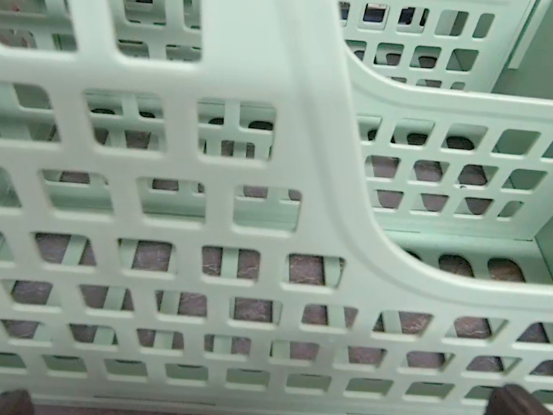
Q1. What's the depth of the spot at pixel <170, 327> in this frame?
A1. About 13.9 centimeters

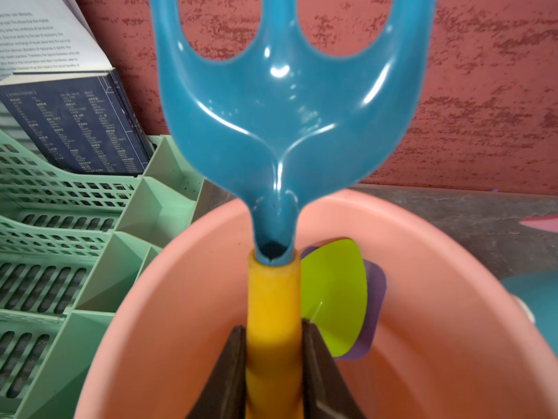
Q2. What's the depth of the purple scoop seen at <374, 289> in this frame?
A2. About 18.2 centimeters

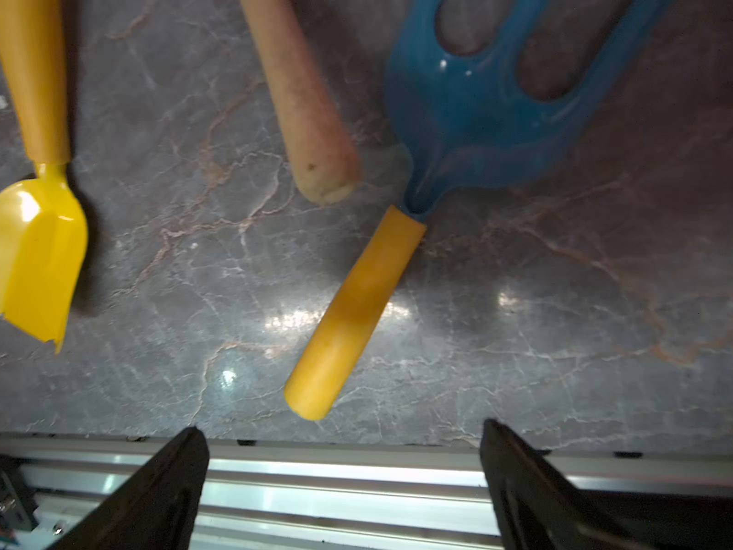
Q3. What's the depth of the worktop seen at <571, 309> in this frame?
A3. About 13.6 centimeters

